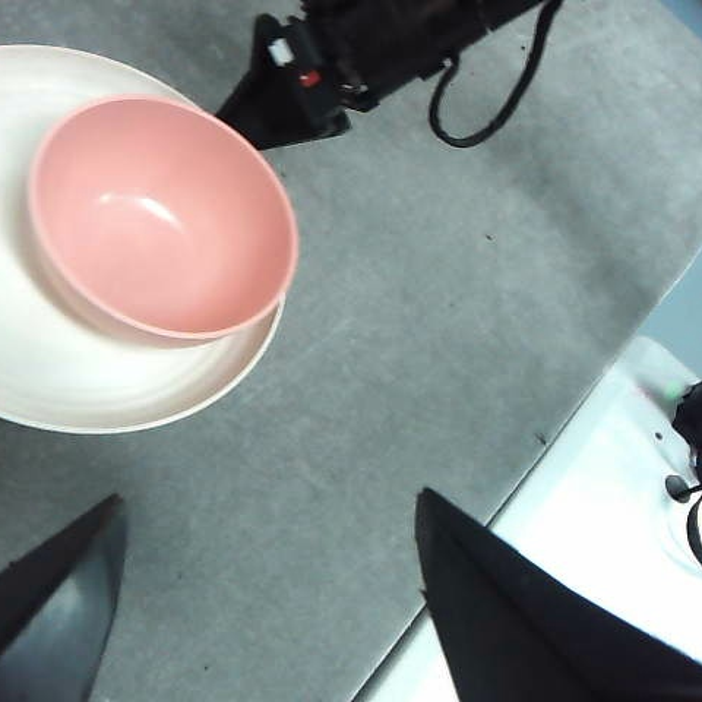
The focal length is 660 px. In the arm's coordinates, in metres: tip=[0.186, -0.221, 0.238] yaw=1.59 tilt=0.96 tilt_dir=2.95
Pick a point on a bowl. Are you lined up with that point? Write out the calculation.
Bowl: at (163, 220)
Going straight down, the gripper lands at: (142, 669)
Gap right in the picture ≈ -0.018 m (measured in the arm's xy plane; from this camera angle, the point appears right of the landing spot)
Gap up in the picture ≈ 0.210 m
Picture right, in the arm's axes = (cos(yaw), sin(yaw)) = (cos(1.59), sin(1.59)) = (-0.019, 1.000)
Picture up, in the arm's axes = (-sin(yaw), cos(yaw)) = (-1.000, -0.019)
Move = gap right * picture right + gap up * picture up = -0.018 * (-0.019, 1.000) + 0.210 * (-1.000, -0.019) = (-0.210, -0.022) m
Goal = tip + move = (0.186, -0.221) + (-0.210, -0.022) = (-0.024, -0.243) m
Distance to move = sqrt((-0.210)^2 + (-0.022)^2) = 0.211 m
Lined up (within 0.02 m)? 0.211 >= 0.02, so no
